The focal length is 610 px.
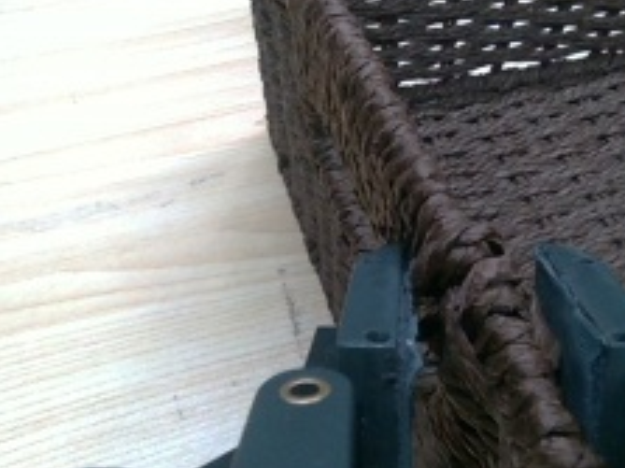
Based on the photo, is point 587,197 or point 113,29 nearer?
point 587,197

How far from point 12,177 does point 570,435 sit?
259mm

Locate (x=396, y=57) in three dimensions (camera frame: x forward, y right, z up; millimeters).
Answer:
(246, 34, 71)

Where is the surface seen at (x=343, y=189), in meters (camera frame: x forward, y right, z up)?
(0.134, 0.007, 0.010)

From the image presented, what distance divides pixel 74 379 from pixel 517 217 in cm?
16.3

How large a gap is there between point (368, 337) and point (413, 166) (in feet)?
0.096

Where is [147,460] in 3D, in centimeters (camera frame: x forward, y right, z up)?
(19.3, -5.0, -7.0)

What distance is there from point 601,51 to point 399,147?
222 mm

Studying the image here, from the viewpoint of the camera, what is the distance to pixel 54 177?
26.9cm

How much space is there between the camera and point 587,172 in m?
0.228

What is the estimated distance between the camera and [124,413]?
20.3 centimetres

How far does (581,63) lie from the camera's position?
0.265 meters

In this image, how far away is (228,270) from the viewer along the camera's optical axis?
0.767 ft

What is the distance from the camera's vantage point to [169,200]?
257mm

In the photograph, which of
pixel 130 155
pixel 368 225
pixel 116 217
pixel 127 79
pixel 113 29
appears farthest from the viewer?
pixel 113 29

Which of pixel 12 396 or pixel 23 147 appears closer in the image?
pixel 12 396

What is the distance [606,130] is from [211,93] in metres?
0.179

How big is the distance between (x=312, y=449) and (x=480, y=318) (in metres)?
0.029

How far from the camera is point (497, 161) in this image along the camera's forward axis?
23.5 centimetres

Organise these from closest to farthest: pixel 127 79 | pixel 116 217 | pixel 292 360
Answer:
pixel 292 360, pixel 116 217, pixel 127 79

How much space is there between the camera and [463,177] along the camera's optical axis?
229 millimetres

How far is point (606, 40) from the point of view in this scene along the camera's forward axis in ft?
0.860

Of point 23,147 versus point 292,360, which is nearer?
point 292,360
